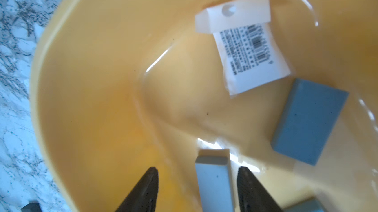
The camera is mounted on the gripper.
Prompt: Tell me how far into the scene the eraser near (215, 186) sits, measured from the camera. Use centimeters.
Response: Along the camera's viewing axis, the eraser near (215, 186) is 11.1 centimeters out.

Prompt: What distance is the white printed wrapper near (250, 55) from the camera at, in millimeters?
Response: The depth of the white printed wrapper near (250, 55) is 87 millimeters.

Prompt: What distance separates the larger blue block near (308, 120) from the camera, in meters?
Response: The camera sees the larger blue block near (308, 120) at a depth of 0.085 meters.

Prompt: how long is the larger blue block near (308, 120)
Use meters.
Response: Judging from the image, the larger blue block near (308, 120) is about 0.043 meters long.

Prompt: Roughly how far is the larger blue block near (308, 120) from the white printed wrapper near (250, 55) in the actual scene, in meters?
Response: A string stretched from the larger blue block near (308, 120) to the white printed wrapper near (250, 55) would measure 0.047 meters.

